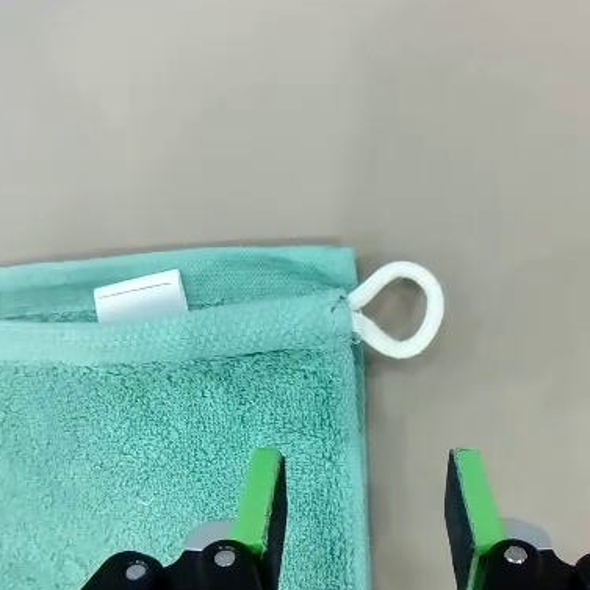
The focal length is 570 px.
Versus the green towel at (33, 442), is the white label at (155, 295) further right or further left in the image?
(A) left
(B) right
B
Which way does the white label at (155, 295) have to go in the picture to reach the green towel at (33, 442)? Up or down?
(A) down
(B) up
A
